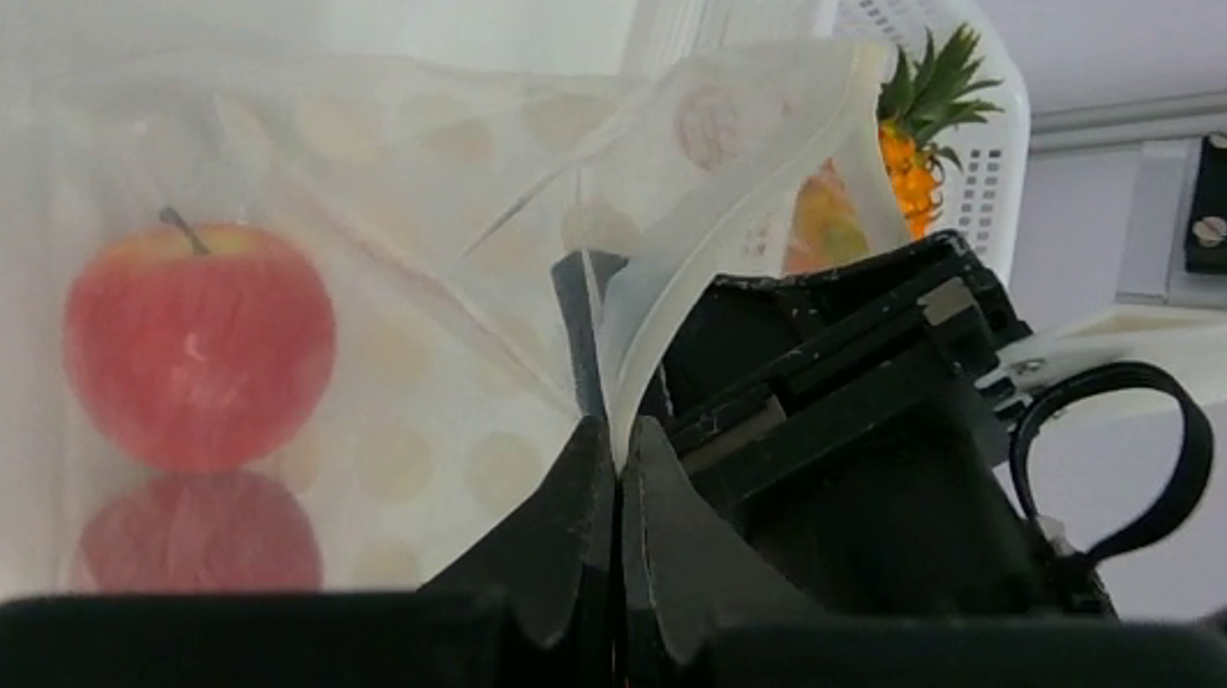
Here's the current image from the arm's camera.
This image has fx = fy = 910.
Planning a pinch grasp on the red fruit seen at x=197, y=324: how wide is it (centimeters)? Round it.
9
From this vantage point, how far off is the red fruit seen at x=197, y=324 (centimeters)? Round it.
33
